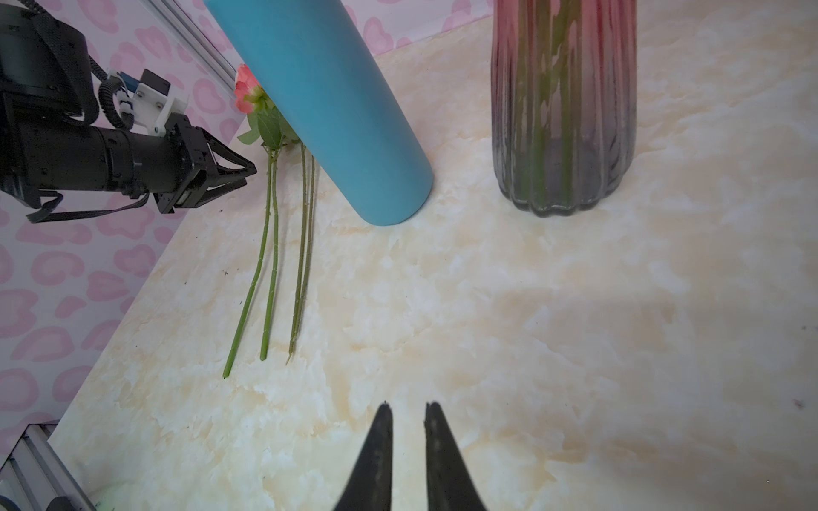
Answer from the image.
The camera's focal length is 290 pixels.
Towing the blue vase at pixel (x=299, y=45) and the stem at pixel (x=245, y=311) away from the lens together, is the stem at pixel (x=245, y=311) the trailing one? Format: JSON
Answer:
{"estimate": "no"}
To get the stem at pixel (x=245, y=311) sharp after focusing on the blue vase at pixel (x=299, y=45), would the focus have to move closer in? Format: JSON
Answer:
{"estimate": "no"}
